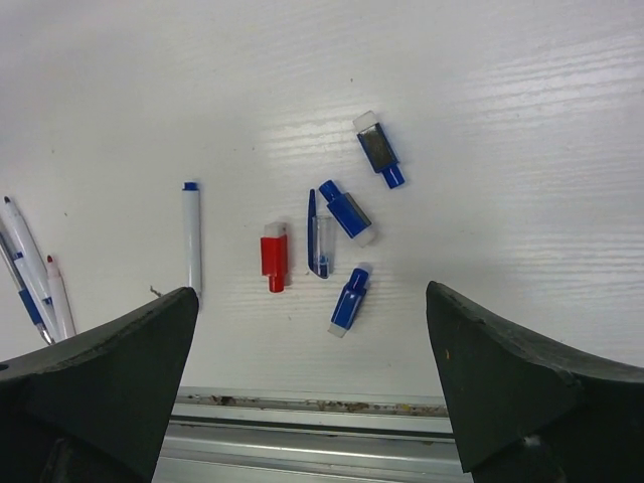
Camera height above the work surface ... 21.5 cm.
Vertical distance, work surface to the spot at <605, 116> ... 0.0 cm.
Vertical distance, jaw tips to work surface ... 8.1 cm.
